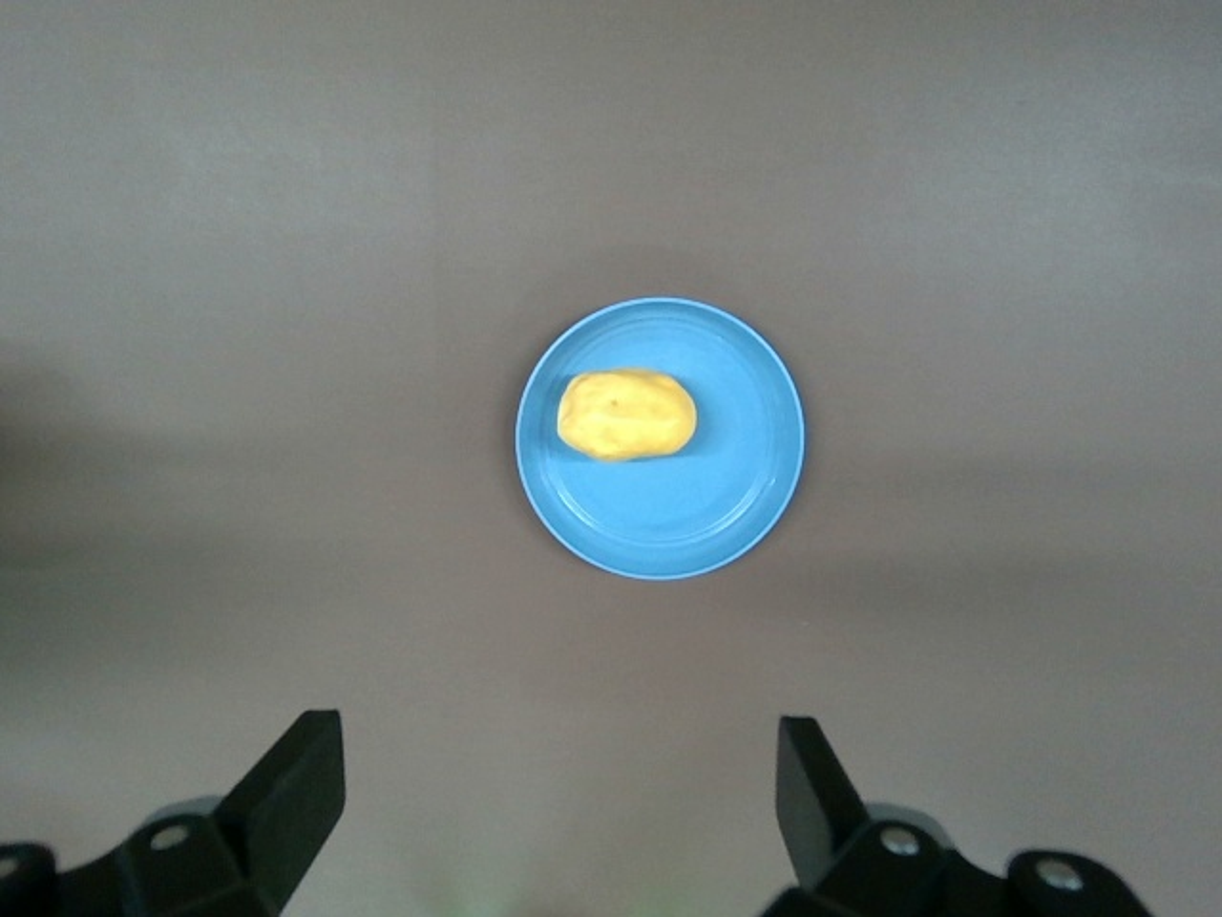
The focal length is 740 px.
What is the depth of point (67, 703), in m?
0.596
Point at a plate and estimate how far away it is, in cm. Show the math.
Position in the image: (673, 516)
Edge pixels: (516, 438), (802, 438)
Apparent size = 802 - 516 = 286 px
True size ≈ 20.0 cm
Distance from the camera = focal length · true size / apparent size = 740 · 20.0 / 286 = 51.7 cm
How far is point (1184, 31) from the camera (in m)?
0.468
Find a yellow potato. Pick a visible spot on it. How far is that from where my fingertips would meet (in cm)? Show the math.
Where the fingertips would meet: at (567, 730), depth ≈ 16.4 cm
Yellow potato: at (617, 415), depth ≈ 47.4 cm
Forward = object depth - fingertip depth = 47.4 - 16.4 = 31.0 cm
Right of the fingertips ≈ 1.2 cm
Down from the fingertips ≈ -8.9 cm
Distance = √(forward² + right² + down²) = √(31.0² + 1.2² + (-8.9)²) = 32.3 cm
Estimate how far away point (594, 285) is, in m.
0.513
